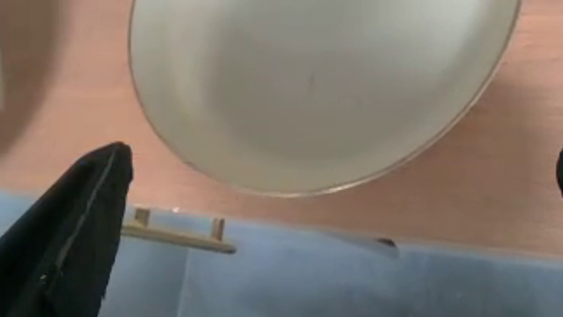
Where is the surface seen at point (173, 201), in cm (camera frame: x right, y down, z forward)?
(-4.5, 1.8, 24.0)

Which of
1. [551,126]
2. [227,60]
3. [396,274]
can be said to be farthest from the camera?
[396,274]

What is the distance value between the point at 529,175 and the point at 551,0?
6.1 cm

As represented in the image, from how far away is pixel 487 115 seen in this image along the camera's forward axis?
0.19 meters

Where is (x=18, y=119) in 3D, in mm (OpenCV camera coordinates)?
(-131, -19, 287)

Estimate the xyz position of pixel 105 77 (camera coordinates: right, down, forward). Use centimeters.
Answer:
(-8.1, -3.7, 26.6)

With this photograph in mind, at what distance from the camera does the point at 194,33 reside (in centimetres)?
23.5

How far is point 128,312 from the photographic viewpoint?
97.6cm

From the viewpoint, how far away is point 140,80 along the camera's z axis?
21.1 cm

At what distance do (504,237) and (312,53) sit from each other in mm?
99

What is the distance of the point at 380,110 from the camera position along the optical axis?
0.674ft

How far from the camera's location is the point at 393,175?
20.0cm

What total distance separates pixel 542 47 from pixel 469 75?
0.097 ft

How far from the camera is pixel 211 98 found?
8.93 inches

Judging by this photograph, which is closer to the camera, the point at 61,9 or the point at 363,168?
the point at 363,168

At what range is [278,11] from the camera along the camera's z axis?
0.23 metres

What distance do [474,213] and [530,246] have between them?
20 millimetres

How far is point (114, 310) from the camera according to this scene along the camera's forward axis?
0.95 meters

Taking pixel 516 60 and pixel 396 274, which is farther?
pixel 396 274

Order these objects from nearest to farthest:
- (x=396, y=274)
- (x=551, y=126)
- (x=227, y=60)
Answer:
(x=551, y=126) < (x=227, y=60) < (x=396, y=274)

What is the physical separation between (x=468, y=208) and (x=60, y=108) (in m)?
0.19

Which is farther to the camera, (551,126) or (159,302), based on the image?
(159,302)

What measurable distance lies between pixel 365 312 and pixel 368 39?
2.687ft
